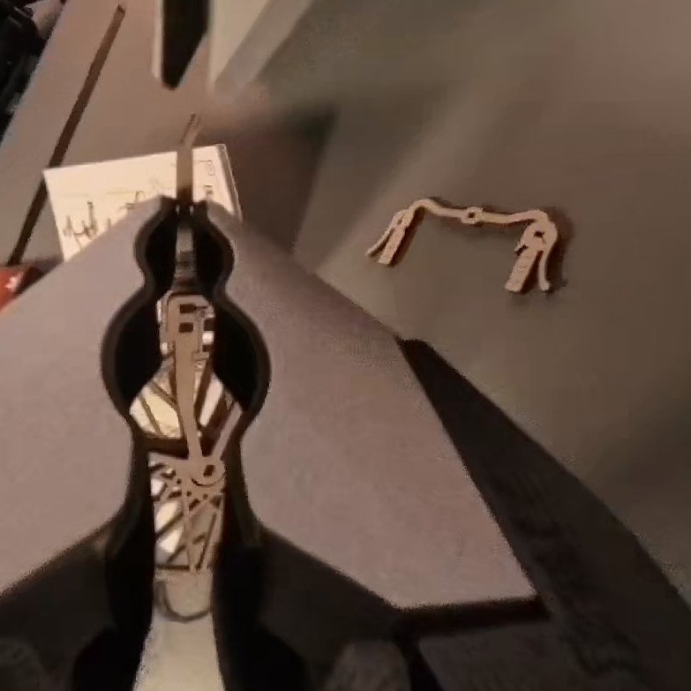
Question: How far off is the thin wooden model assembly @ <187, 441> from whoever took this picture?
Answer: 6.4 inches.

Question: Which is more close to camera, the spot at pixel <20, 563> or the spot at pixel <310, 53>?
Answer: The spot at pixel <20, 563>.

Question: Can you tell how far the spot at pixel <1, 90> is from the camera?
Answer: 77.7 inches.

